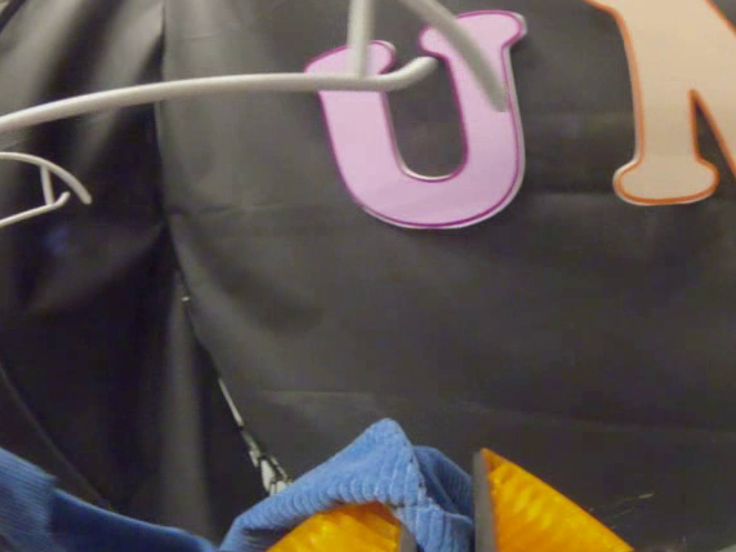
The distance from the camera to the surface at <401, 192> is 0.49 meters.
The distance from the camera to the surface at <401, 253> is 0.51 meters.
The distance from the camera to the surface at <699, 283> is 0.35 meters.
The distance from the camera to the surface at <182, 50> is 0.57 meters.
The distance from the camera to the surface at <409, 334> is 0.53 meters.
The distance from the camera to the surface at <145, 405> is 0.65 meters.
